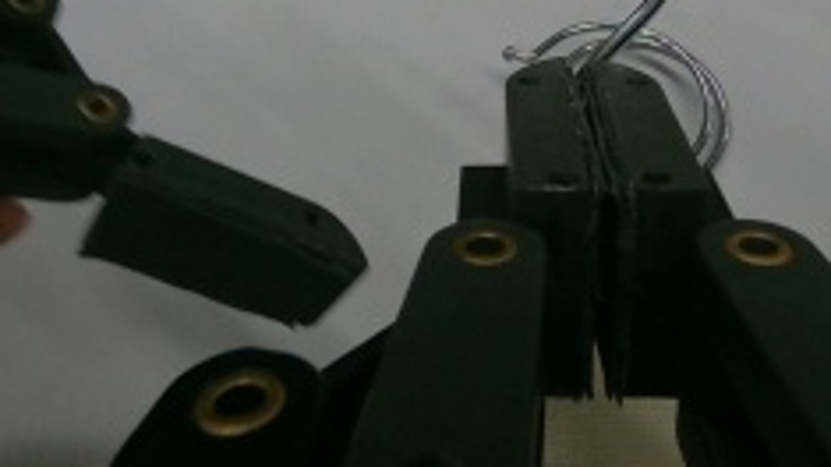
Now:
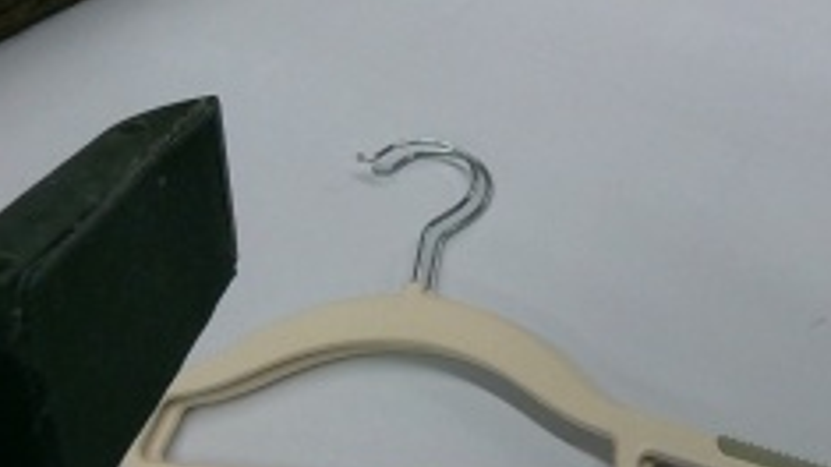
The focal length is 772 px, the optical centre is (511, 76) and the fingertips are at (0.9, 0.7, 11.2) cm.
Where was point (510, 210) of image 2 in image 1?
[753, 156]
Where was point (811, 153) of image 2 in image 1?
out of view
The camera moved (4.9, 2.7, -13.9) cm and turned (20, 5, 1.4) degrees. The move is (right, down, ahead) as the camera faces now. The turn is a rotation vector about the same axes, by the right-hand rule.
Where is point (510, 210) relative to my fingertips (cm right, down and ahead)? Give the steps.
Same point in image 1: (753, 156)
Lens distortion: small
Corrected for the turn = (753, 156) rotated by (-20, -5, -1.4) degrees = (706, 439)
Parallax in y = 439 - 210 = 229 px
Pixels from centre = 439 - 76 = 363 px
Depth = (focal length * move down - pixels from centre * move ahead) / parallax = (772 * 2.7 - 363 * (-13.9)) / 229 = (2084.4 - (-5045.7)) / 229 = 7130.1 / 229 = 31.1 cm
Right of the camera = (x - centre x) * depth / focal length = (510 - 511) * 31.1 / 772 = 0.0 cm
Down from the camera = (y - centre y) * depth / focal length = (210 - 76) * 31.1 / 772 = 5.4 cm
Offset = (right, down, depth) - fingertips = (0.0, 5.4, 31.1) - (0.9, 0.7, 11.2) = (-0.9, 4.7, 19.9) cm
Between the fingers? no
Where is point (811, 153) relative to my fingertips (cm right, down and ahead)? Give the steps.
Same point in image 1: out of view, so can't triangulate
Depth by eye ~ 32.7 cm
Right of the camera = (x - centre x) * depth / focal length = (811 - 511) * 32.7 / 772 = 12.7 cm
Down from the camera = (y - centre y) * depth / focal length = (153 - 76) * 32.7 / 772 = 3.3 cm
Offset = (right, down, depth) - fingertips = (12.7, 3.3, 32.7) - (0.9, 0.7, 11.2) = (11.8, 2.6, 21.5) cm
Between the fingers? no
